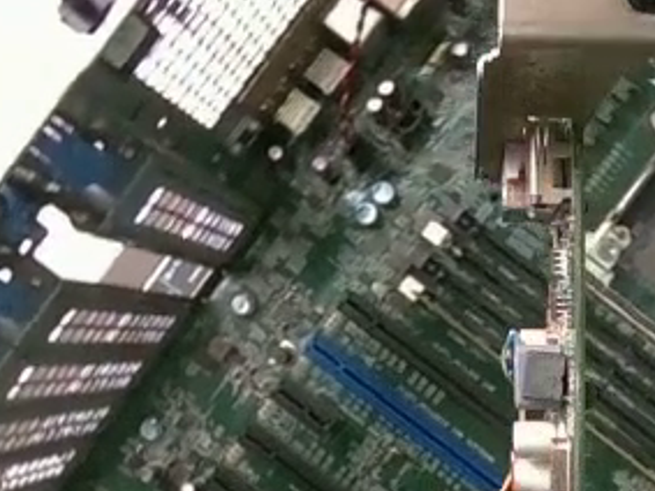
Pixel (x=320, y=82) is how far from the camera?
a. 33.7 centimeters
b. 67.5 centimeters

a

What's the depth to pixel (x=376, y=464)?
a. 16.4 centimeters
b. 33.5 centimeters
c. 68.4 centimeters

b

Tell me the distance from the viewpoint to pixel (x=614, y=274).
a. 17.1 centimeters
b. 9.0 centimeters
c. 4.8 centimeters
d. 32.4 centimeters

d

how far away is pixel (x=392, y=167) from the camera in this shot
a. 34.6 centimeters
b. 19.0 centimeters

a

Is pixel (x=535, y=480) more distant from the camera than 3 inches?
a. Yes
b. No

a

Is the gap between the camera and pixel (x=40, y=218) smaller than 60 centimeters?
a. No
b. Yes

b

